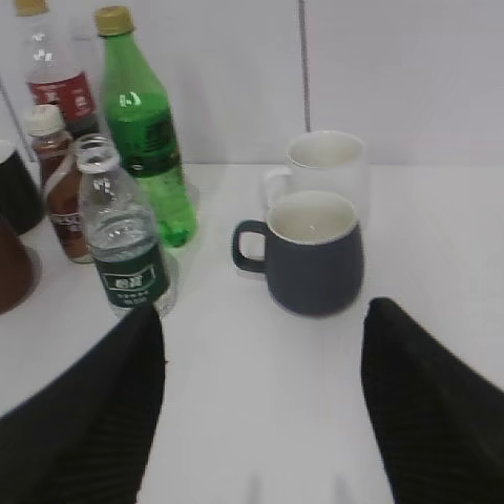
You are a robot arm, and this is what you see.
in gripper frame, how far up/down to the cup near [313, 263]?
The gripper should go 11.1 cm down.
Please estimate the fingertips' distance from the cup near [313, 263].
About 27.6 cm straight-line.
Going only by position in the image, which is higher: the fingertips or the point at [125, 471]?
The fingertips are higher in the image.
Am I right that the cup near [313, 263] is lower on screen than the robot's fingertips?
No.
